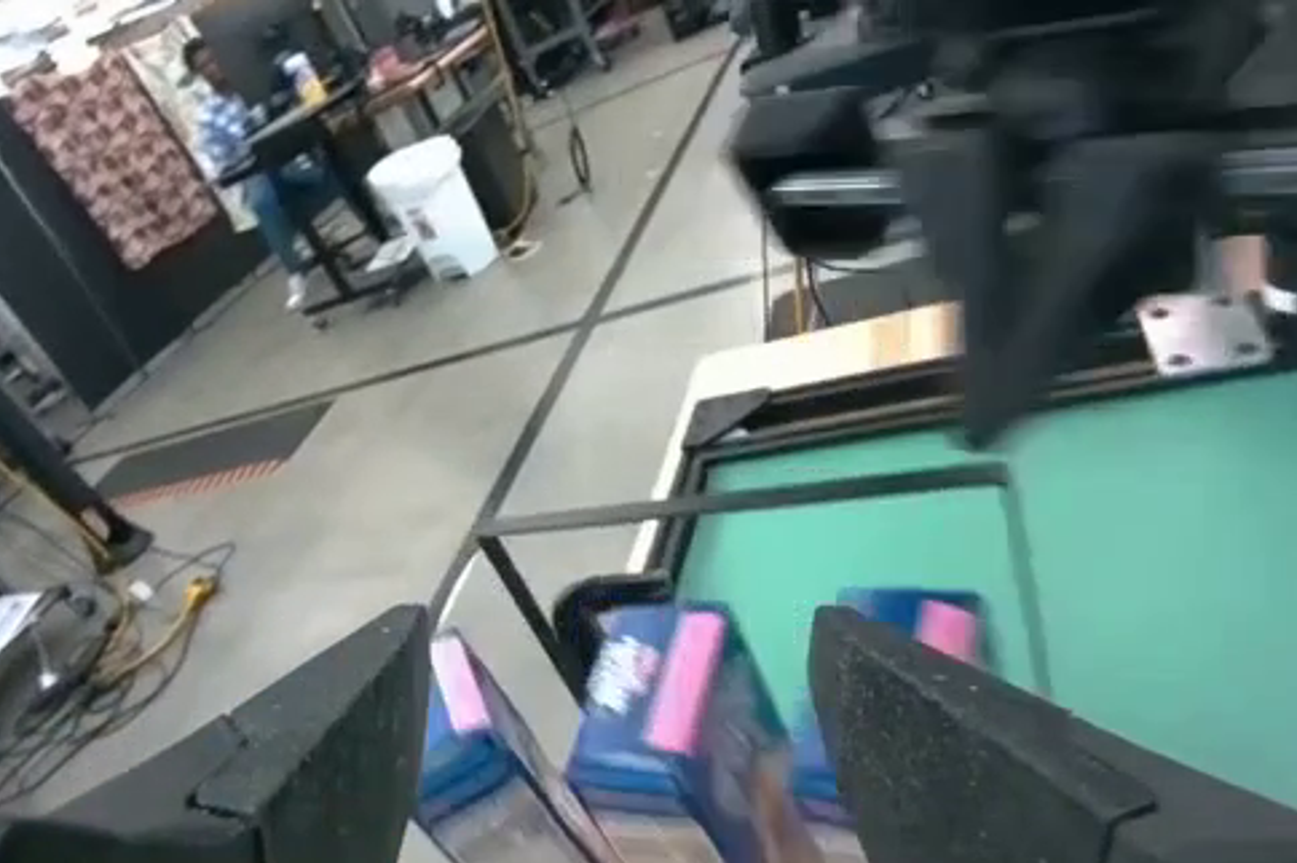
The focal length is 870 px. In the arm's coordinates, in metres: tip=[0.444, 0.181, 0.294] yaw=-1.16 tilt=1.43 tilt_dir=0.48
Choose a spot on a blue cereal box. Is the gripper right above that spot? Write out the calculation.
Blue cereal box: at (676, 767)
Going straight down, the gripper lands: below the picture
Offset right in the picture ≈ -0.026 m
Offset up in the picture ≈ 0.092 m
Picture right, in the arm's axes = (cos(yaw), sin(yaw)) = (cos(-1.16), sin(-1.16)) = (0.399, -0.917)
Picture up, in the arm's axes = (-sin(yaw), cos(yaw)) = (0.917, 0.399)
Move = offset right · picture right + offset up · picture up = -0.026 · (0.399, -0.917) + 0.092 · (0.917, 0.399) = (0.074, 0.061) m
New position = tip + move = (0.444, 0.181) + (0.074, 0.061) = (0.518, 0.242) m
Distance to move = √(0.074² + 0.061²) = 0.096 m
Lined up (within 0.02 m)? 0.096 ≥ 0.02, so no
